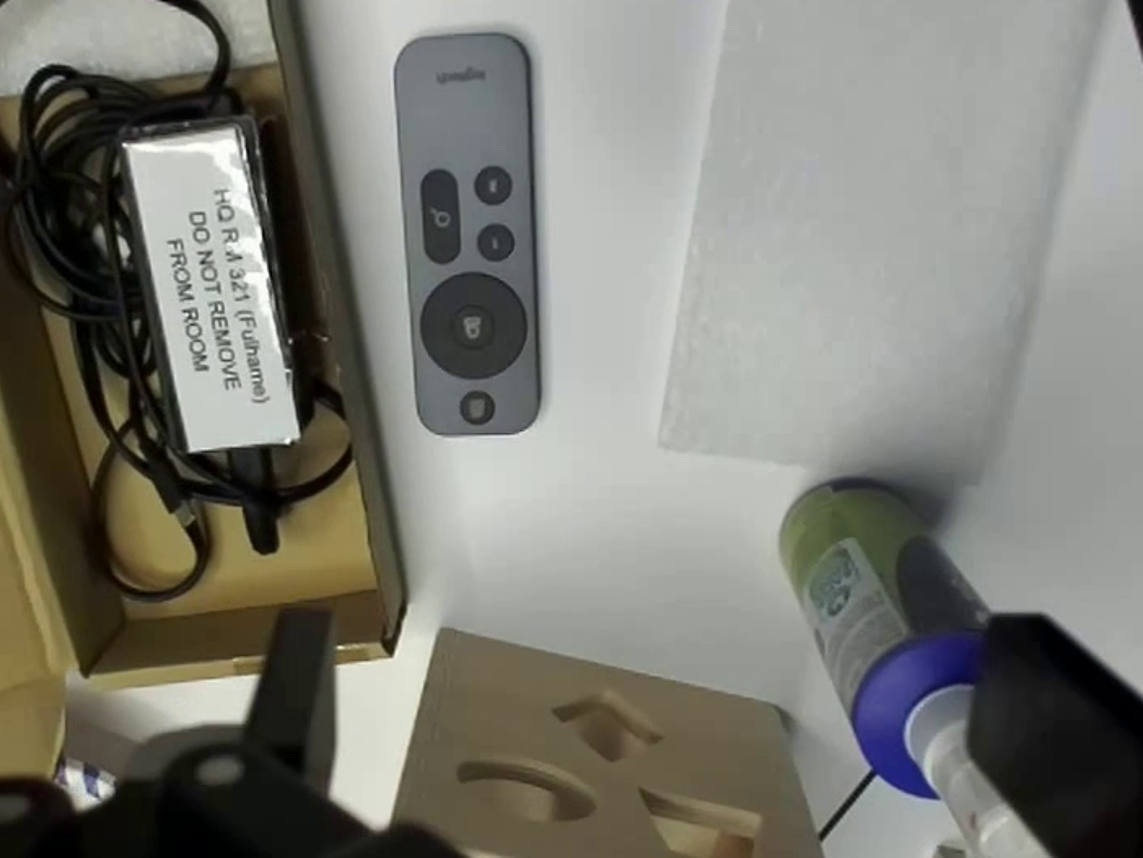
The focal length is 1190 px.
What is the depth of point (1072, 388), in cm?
42.0
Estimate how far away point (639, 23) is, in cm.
39.6
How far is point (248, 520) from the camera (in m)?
0.435
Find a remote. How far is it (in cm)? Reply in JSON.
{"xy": [461, 74], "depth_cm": 40.4}
